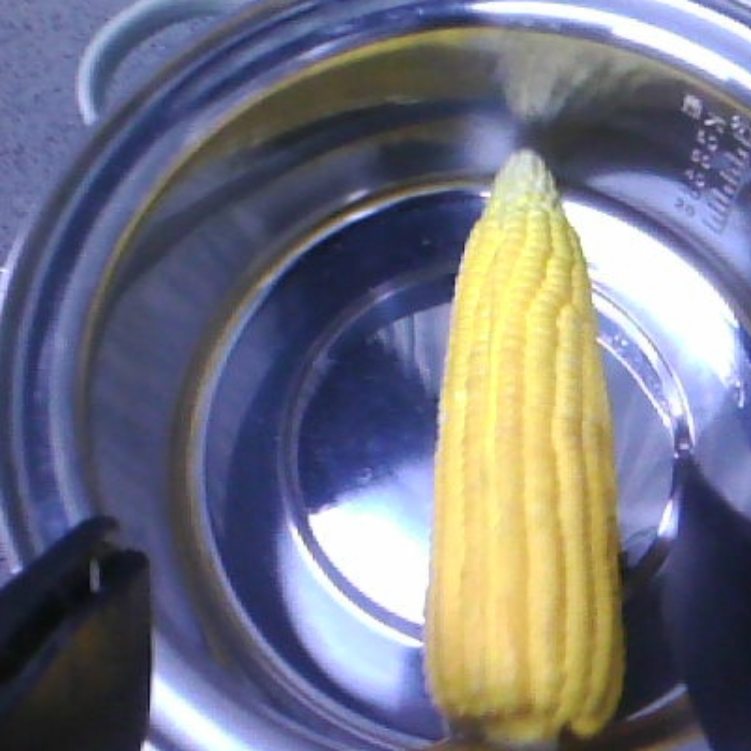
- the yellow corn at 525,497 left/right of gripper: Right
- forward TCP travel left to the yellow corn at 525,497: 10.3 centimetres
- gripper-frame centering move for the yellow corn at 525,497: Right 3.2 centimetres; down 5.0 centimetres
